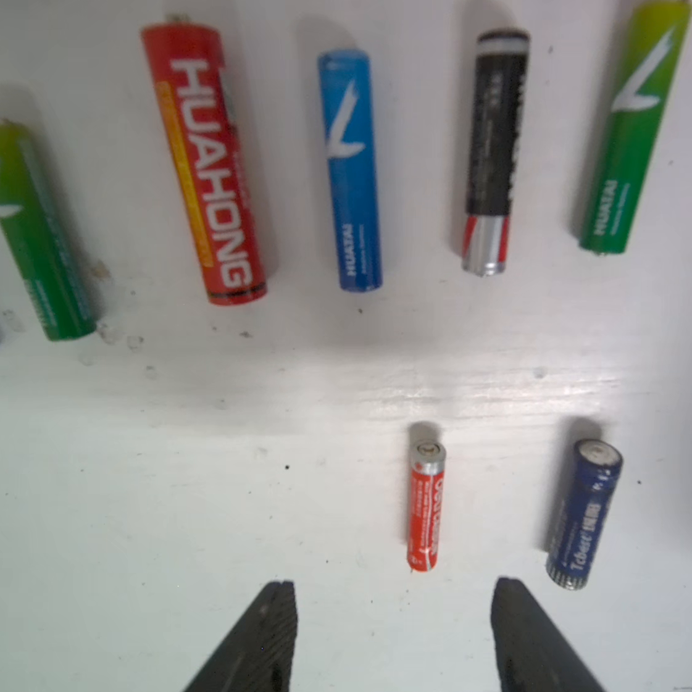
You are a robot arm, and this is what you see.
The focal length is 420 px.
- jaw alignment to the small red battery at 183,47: left 3.8 cm / up 10.2 cm
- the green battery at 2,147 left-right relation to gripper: left
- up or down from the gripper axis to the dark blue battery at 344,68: up
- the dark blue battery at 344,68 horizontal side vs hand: left
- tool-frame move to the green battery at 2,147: left 7.7 cm / up 8.7 cm / forward 2.7 cm
